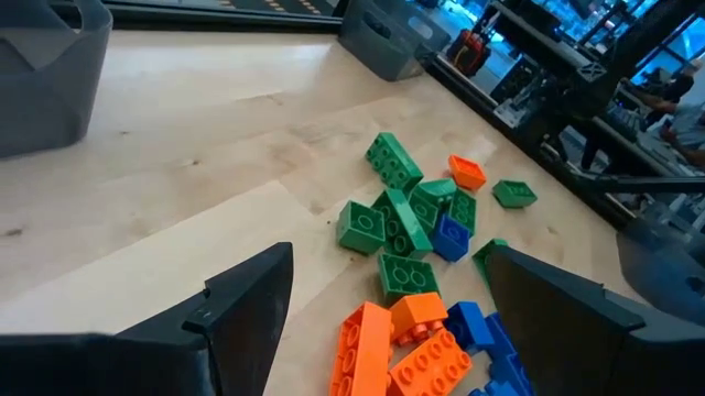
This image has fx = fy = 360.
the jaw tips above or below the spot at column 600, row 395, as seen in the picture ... above
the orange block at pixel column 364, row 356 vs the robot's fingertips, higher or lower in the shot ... lower
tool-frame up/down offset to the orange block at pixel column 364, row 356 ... down: 9.0 centimetres
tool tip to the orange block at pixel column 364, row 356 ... 10.6 centimetres
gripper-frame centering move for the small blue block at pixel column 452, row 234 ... right: 8.0 centimetres and down: 8.8 centimetres
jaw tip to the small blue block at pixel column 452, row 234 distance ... 23.9 centimetres
